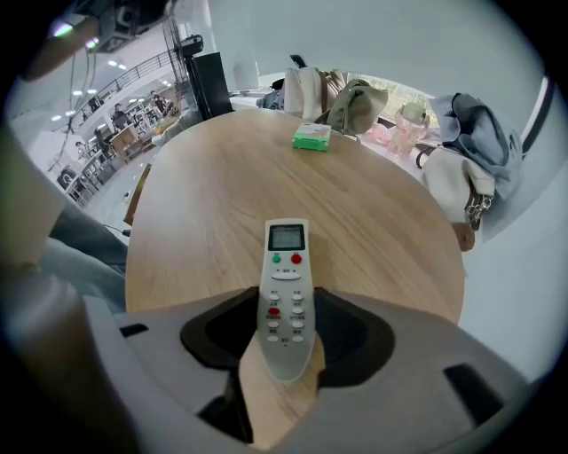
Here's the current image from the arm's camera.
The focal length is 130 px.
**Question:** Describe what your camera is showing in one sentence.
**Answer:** A pale remote control with a small screen lies between the gripper's jaws on a light wooden table, with a green and white packet further back, a pile of clothes and other items beyond it, and a large bright room to the left.

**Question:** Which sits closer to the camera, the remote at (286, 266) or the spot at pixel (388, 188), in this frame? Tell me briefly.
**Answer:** That's the remote at (286, 266).

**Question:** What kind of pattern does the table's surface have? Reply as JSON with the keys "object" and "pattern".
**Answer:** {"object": "table", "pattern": "wood grain"}

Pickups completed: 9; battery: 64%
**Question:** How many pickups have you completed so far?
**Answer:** 9 pickups

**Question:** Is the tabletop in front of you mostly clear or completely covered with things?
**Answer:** The tabletop is mostly clear.

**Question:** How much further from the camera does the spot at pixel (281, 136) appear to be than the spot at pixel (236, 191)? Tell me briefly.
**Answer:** Something like 9.8 cm.

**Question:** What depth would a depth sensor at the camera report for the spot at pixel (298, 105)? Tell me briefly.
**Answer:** Roughly 52.9 cm.

